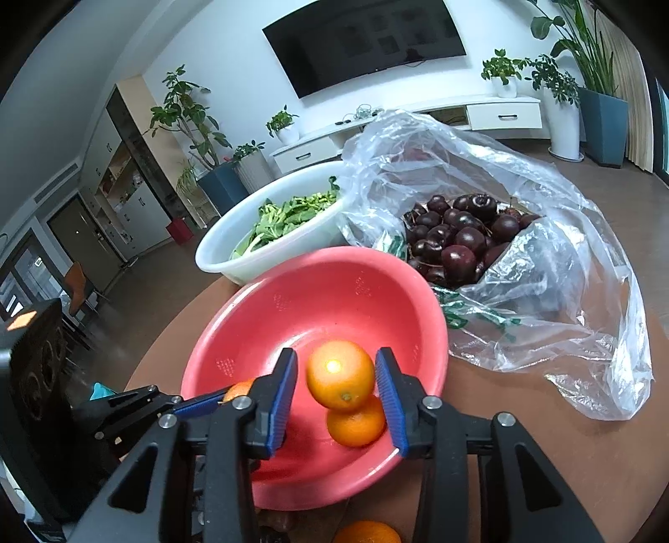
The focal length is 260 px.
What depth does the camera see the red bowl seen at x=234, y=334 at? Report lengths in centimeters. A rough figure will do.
The depth of the red bowl seen at x=234, y=334 is 21 centimeters.

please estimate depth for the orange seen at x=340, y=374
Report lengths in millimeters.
The distance between the lens and the orange seen at x=340, y=374 is 114 millimeters.

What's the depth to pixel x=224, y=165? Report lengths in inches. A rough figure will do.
The distance between the lens and pixel x=224, y=165 is 79 inches.

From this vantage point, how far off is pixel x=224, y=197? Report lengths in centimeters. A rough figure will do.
The depth of pixel x=224, y=197 is 219 centimeters.

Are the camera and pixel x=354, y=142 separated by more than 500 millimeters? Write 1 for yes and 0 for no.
0

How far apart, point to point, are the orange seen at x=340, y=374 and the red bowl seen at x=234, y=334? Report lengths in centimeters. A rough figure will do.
The distance separating the orange seen at x=340, y=374 and the red bowl seen at x=234, y=334 is roughly 14 centimeters.

